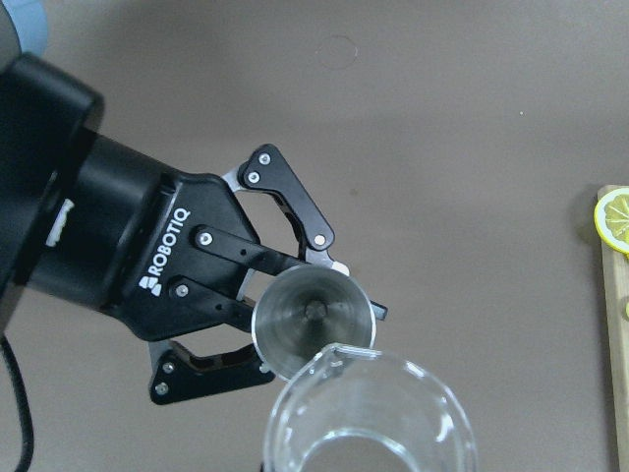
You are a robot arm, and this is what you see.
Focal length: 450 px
Say the depth of the point at (50, 234). In cm, please. Tell me briefly.
It's about 16.4 cm away.
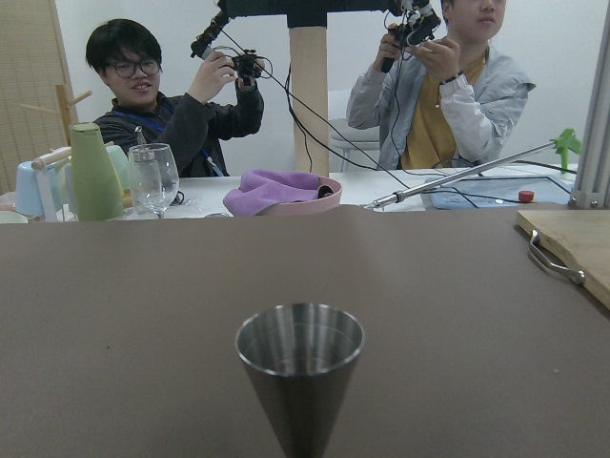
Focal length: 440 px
Say the depth of the point at (198, 390). In cm, please. Tell me briefly.
It's about 30.5 cm away.
